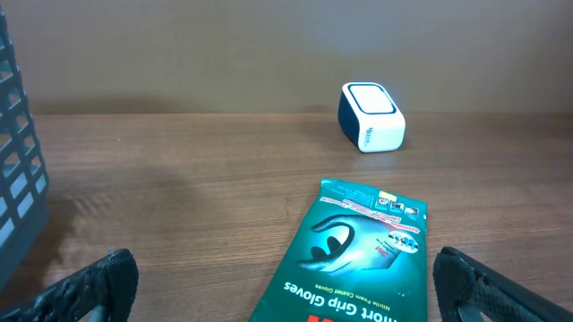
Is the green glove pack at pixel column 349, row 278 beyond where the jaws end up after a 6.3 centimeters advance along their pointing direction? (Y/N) Y
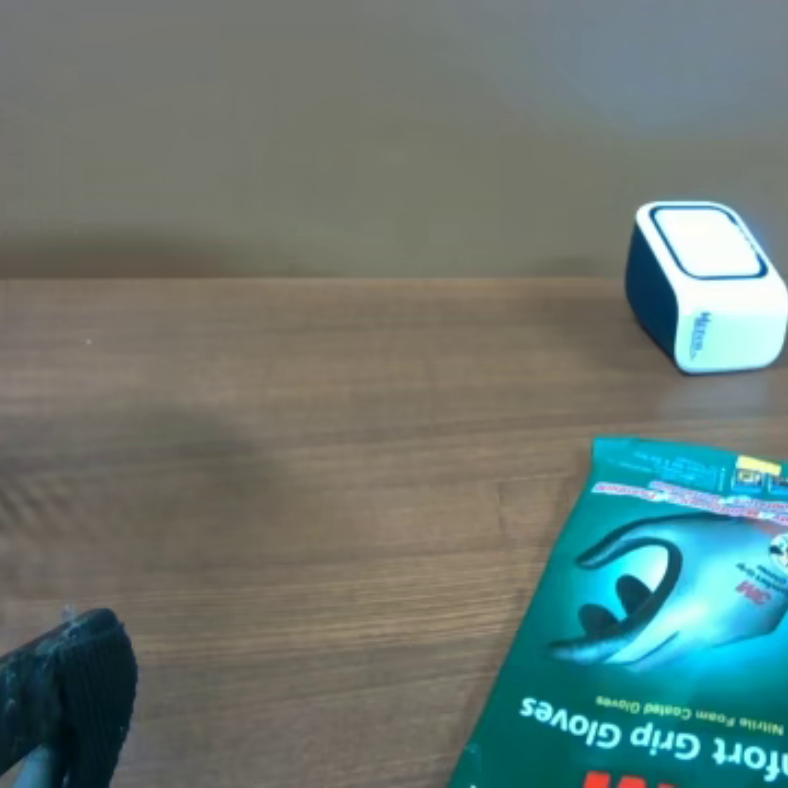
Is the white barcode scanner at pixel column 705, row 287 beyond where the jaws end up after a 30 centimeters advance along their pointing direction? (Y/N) Y
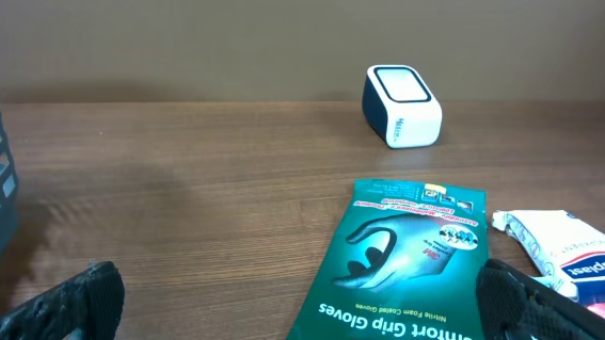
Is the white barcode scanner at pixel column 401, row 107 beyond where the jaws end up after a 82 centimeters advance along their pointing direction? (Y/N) N
